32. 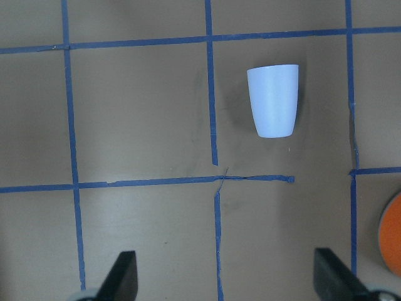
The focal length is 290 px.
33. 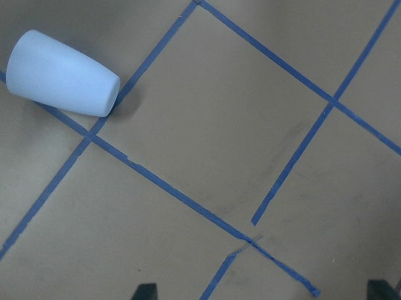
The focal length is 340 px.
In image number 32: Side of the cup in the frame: right.
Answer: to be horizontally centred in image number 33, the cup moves right.
